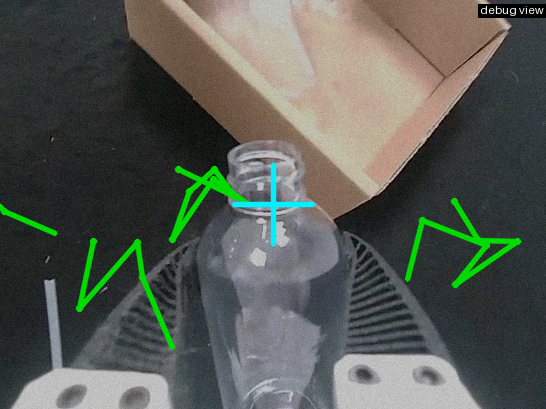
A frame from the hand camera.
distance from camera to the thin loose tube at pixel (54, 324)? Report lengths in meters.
roughly 0.169 meters
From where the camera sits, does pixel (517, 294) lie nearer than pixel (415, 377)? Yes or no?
no
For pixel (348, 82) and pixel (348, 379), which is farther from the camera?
pixel (348, 82)
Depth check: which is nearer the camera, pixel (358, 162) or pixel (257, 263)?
pixel (257, 263)
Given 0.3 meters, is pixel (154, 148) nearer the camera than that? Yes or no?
yes
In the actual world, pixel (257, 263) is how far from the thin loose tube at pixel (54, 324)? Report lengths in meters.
roughly 0.117 meters
